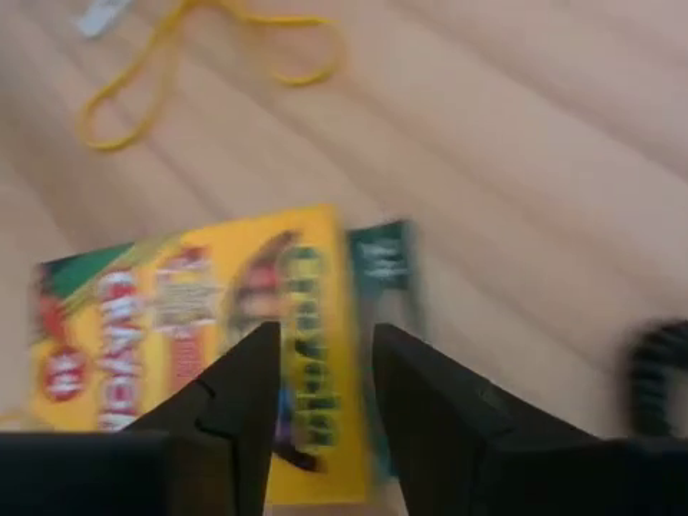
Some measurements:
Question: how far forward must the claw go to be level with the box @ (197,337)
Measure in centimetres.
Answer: 1.0 centimeters

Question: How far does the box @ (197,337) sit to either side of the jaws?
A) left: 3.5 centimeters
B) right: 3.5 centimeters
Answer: A

